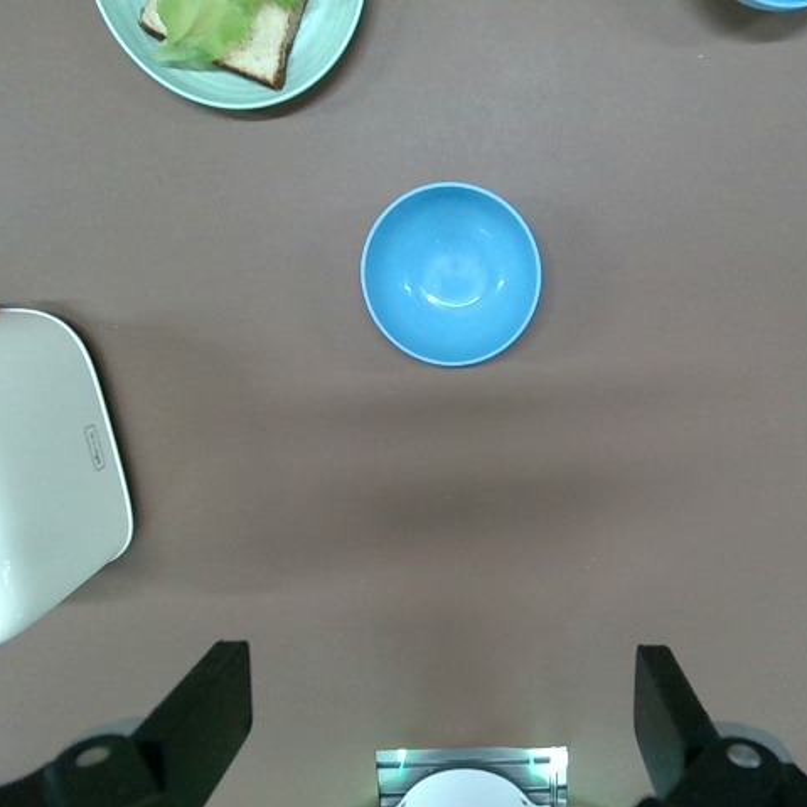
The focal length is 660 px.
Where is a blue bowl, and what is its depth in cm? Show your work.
Position in the image: (450, 256)
Edges: (450, 182), (450, 364)
Apparent size = 364 - 182 = 182 px
True size ~ 13.7 cm
Depth = focal length * true size / apparent size = 660 * 13.7 / 182 = 49.7 cm
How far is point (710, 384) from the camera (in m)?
0.56
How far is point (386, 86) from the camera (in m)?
0.50
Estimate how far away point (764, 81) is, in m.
0.50
